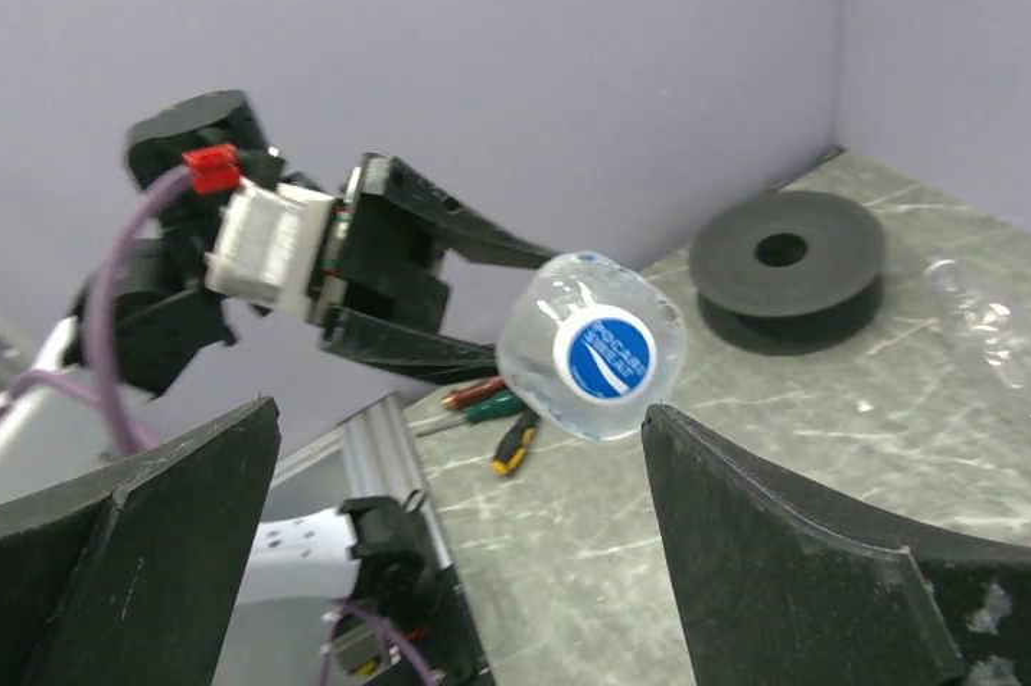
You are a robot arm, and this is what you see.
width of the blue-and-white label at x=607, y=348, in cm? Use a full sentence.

In reality, the blue-and-white label at x=607, y=348 is 2.5 centimeters wide.

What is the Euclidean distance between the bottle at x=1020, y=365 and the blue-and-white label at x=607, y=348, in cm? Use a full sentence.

In the real scene, the bottle at x=1020, y=365 and the blue-and-white label at x=607, y=348 are separated by 60.2 centimeters, point to point.

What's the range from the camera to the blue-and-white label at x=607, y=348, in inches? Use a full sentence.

The distance from the camera to the blue-and-white label at x=607, y=348 is 7.3 inches.

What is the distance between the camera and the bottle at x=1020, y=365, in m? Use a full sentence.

In this image, the depth of the bottle at x=1020, y=365 is roughly 0.572 meters.

